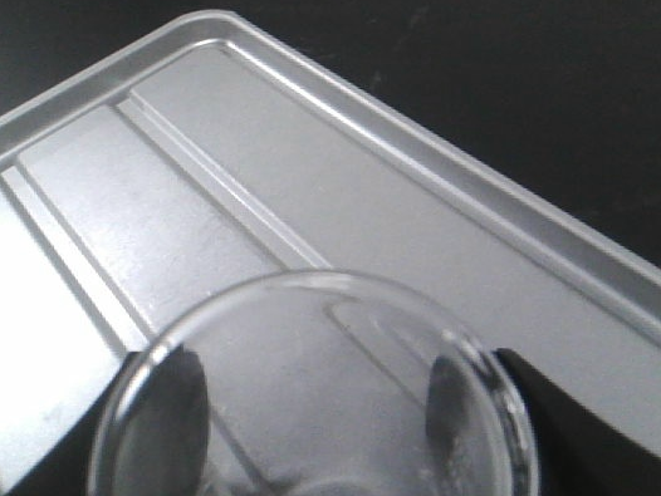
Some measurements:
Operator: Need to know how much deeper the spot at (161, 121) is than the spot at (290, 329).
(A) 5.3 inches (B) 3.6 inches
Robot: B
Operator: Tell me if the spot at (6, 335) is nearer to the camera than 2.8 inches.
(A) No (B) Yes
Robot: A
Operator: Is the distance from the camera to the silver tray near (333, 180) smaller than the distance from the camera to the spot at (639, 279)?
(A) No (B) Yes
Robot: A
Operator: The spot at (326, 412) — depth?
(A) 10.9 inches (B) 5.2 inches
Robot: B
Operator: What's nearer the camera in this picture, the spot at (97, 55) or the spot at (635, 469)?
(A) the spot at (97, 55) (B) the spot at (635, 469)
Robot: B
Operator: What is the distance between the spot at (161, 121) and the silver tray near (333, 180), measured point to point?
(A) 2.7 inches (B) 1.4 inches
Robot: A
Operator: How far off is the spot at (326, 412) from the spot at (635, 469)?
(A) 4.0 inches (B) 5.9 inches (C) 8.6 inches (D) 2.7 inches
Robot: D
